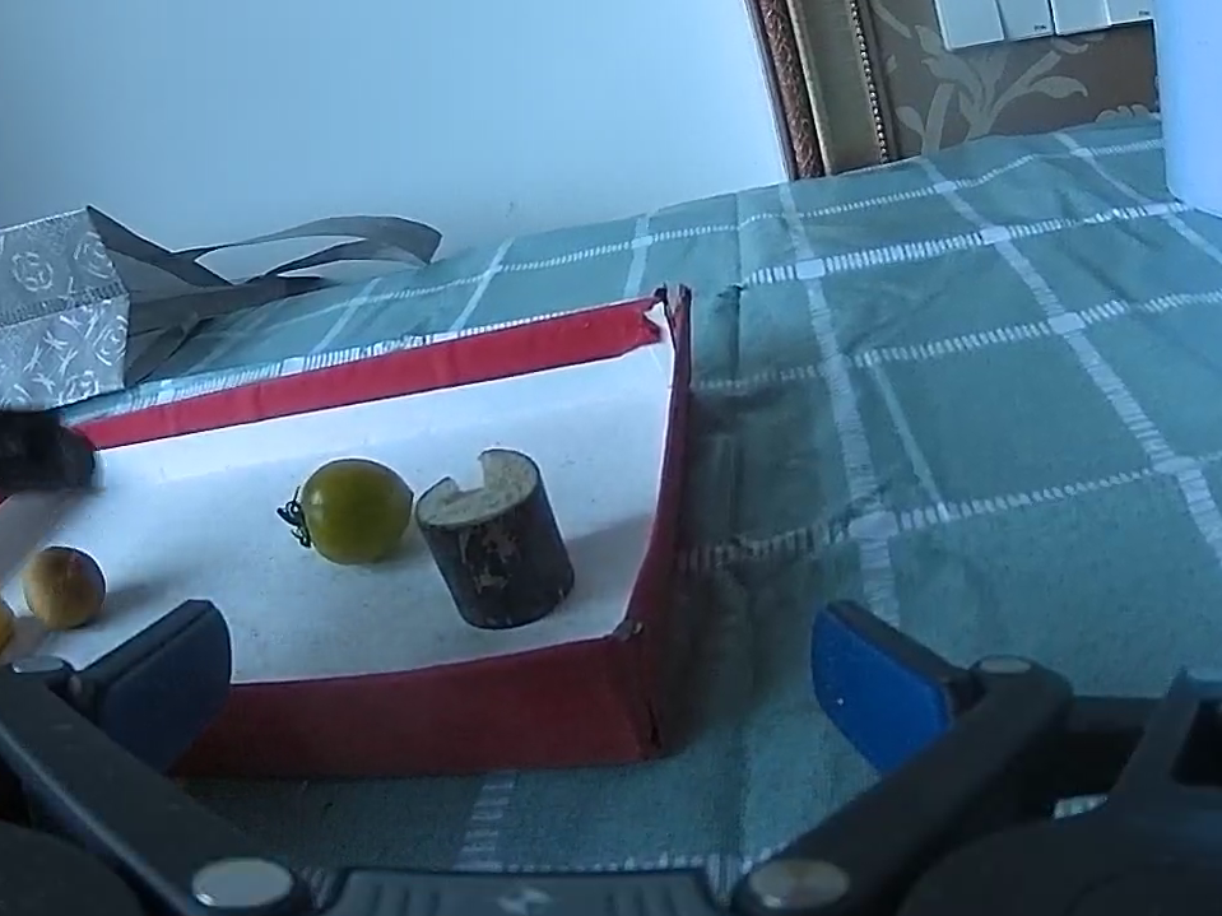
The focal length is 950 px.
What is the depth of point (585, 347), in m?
0.355
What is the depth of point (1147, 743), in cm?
6.7
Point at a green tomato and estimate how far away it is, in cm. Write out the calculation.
Location: (352, 510)
Edges: (309, 475), (395, 548)
Apparent size = sqrt((395 - 309)^2 + (548 - 475)^2) = 113 px
True size: about 3.5 cm
Distance from the camera = focal length * true size / apparent size = 950 * 3.5 / 113 = 29.4 cm
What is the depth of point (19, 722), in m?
0.075
